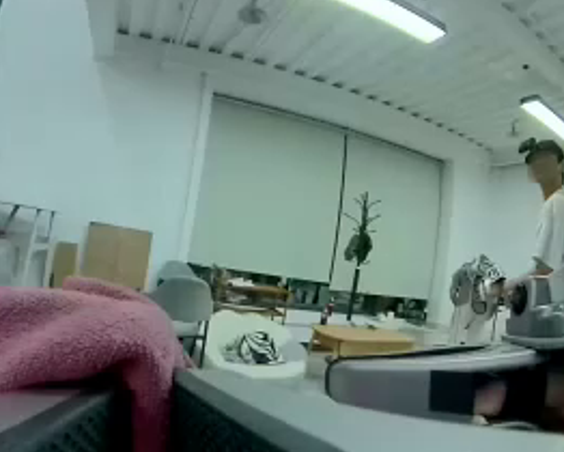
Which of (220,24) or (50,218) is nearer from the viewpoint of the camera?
(50,218)

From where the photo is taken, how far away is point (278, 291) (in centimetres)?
371.1

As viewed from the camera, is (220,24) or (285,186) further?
(285,186)

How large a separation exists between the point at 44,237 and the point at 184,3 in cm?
247.9

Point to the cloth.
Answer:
(52, 345)

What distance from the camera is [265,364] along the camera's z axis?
2427mm

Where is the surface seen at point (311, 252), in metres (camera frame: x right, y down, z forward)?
(0.346, 0.316, 4.067)

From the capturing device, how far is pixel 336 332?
2.931m

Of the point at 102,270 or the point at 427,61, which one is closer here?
the point at 102,270

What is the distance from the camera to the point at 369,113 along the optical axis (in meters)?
4.381

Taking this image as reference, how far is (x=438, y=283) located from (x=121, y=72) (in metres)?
5.079

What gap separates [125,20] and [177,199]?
1.905 metres

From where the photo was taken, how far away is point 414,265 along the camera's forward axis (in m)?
4.984

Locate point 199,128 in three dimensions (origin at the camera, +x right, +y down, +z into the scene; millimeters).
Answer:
(-814, -1029, 3272)

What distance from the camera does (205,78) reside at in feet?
10.897

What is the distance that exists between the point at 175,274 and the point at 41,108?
6.982 ft

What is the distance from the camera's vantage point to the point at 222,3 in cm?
252.4

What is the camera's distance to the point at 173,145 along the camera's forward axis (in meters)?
3.150
